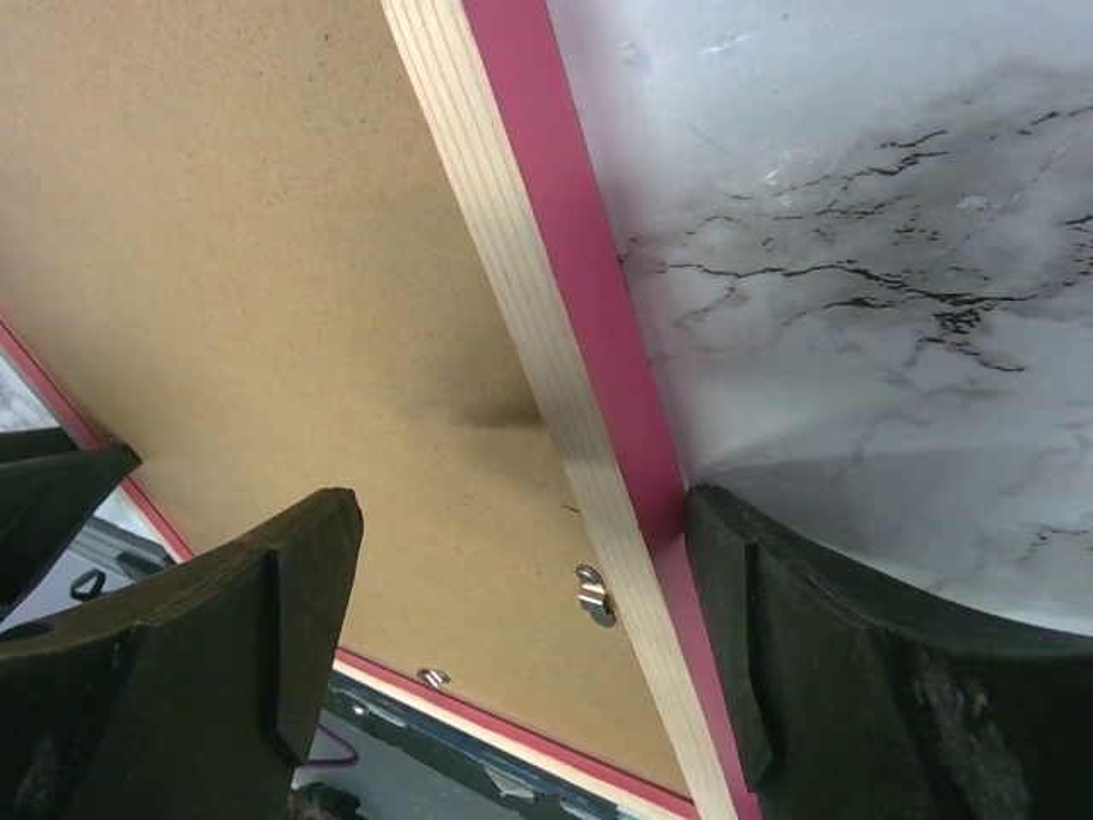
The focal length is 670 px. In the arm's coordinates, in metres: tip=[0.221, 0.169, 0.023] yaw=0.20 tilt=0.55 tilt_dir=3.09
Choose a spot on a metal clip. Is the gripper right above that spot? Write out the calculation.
Metal clip: at (593, 593)
Where the gripper would land: (552, 465)
Gap right in the image ~ 0.014 m
Gap up in the image ~ -0.041 m
Image right, in the arm's axes = (cos(yaw), sin(yaw)) = (cos(0.20), sin(0.20)) = (0.980, 0.199)
Image up, in the arm's axes = (-sin(yaw), cos(yaw)) = (-0.199, 0.980)
Move = gap right * image right + gap up * image up = 0.014 * (0.980, 0.199) + (-0.041) * (-0.199, 0.980) = (0.022, -0.037) m
Goal = tip + move = (0.221, 0.169) + (0.022, -0.037) = (0.243, 0.132) m
Length of the move = sqrt(0.022**2 + (-0.037)**2) = 0.043 m
Lined up (within 0.02 m)? 0.043 >= 0.02, so no
